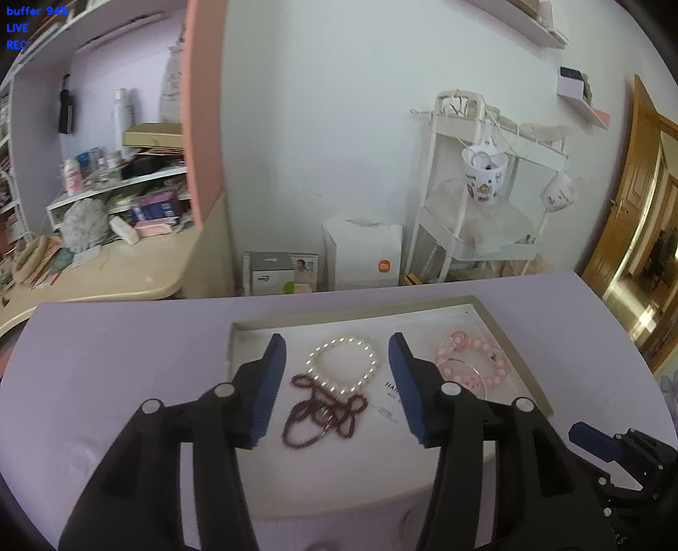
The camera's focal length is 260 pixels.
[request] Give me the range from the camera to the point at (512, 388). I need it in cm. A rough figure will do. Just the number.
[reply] 22
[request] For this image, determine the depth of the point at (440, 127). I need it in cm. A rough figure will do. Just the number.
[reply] 58
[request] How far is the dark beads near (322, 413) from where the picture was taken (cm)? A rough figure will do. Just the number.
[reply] 20
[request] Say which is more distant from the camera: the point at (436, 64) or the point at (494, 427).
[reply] point at (436, 64)
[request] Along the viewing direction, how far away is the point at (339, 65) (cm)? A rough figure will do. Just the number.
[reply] 52
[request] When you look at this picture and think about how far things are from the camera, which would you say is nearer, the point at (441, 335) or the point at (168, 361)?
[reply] point at (168, 361)
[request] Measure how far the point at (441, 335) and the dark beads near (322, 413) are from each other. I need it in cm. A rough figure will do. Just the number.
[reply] 16
